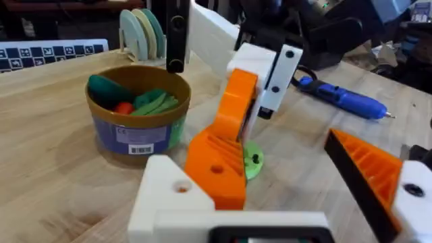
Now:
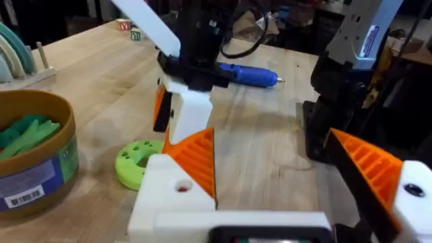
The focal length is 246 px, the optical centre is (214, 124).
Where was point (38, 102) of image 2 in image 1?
[165, 80]
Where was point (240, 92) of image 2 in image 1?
[338, 116]
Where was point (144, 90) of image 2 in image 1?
hidden
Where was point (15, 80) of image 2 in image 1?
[148, 60]
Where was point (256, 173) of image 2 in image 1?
[338, 201]
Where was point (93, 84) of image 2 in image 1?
[202, 77]
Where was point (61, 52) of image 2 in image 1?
hidden
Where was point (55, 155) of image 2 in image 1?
[169, 124]
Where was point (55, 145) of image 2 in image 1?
[173, 116]
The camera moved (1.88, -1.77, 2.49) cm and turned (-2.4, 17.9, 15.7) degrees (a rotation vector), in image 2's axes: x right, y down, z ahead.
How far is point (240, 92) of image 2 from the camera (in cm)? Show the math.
In image 1: (338, 116)
Lens distortion: small
Without the rotation = (338, 116) rotated by (2.4, -17.9, -15.7) degrees = (246, 87)
Parallax in x = 246 - 240 = 6 px, too small to triangulate
Depth ~ 60.1 cm
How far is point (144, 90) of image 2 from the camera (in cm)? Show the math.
In image 1: hidden, so can't triangulate
Depth ~ 54.6 cm
